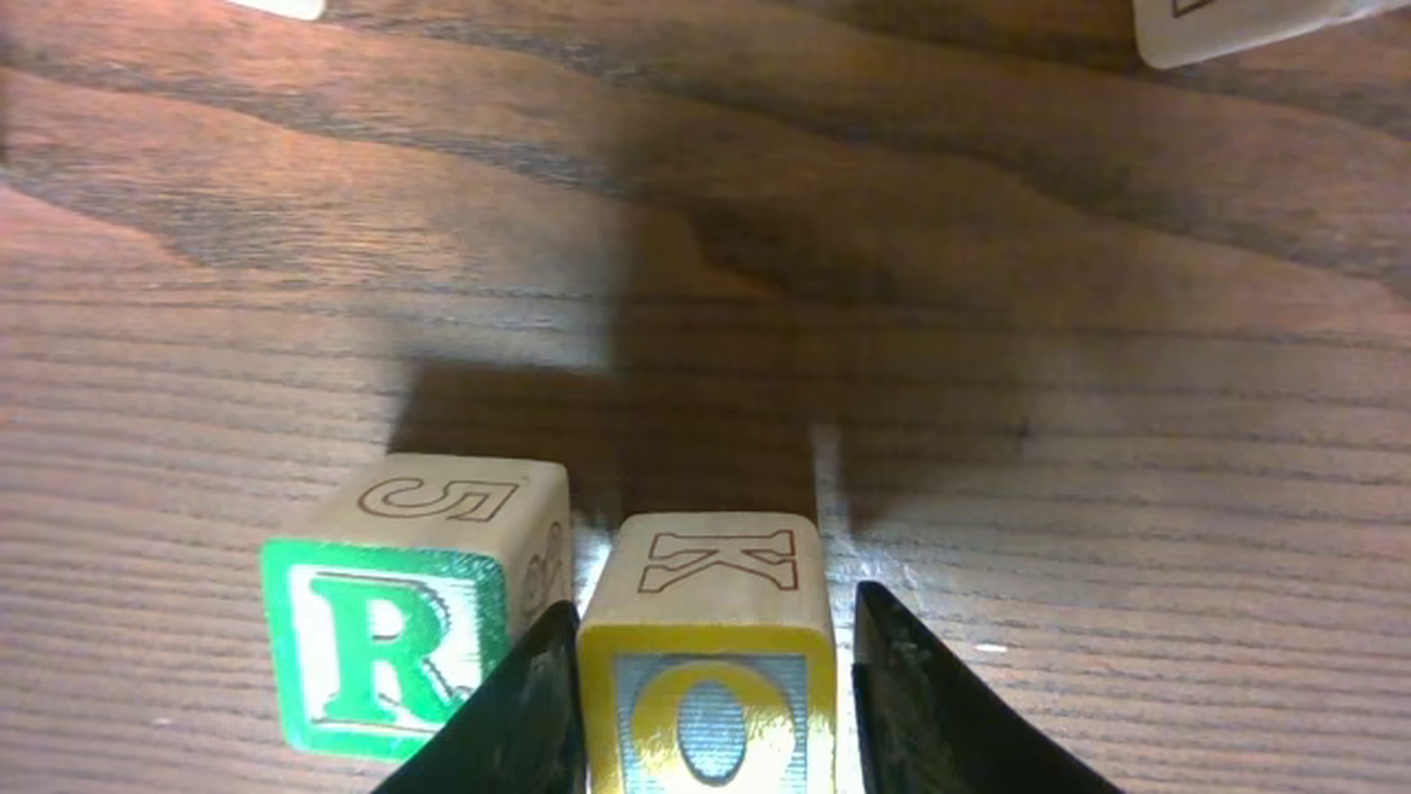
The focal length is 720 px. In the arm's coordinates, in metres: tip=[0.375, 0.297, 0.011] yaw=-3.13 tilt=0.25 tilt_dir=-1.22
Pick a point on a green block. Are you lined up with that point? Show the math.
Green block: pixel (389, 620)
Spot straight below the gripper: (696, 656)
Error right in the picture ~ -0.034 m
Error up in the picture ~ 0.011 m
Picture right, in the arm's axes = (cos(yaw), sin(yaw)) = (cos(-3.13), sin(-3.13)) = (-1.000, -0.012)
Picture up, in the arm's axes = (-sin(yaw), cos(yaw)) = (0.012, -1.000)
Move = error right * picture right + error up * picture up = -0.034 * (-1.000, -0.012) + 0.011 * (0.012, -1.000) = (0.034, -0.011) m
Goal = tip + move = (0.375, 0.297) + (0.034, -0.011) = (0.409, 0.286) m
Distance to move = sqrt(0.034**2 + (-0.011)**2) = 0.036 m
Lined up (within 0.02 m)? 0.036 >= 0.02, so no
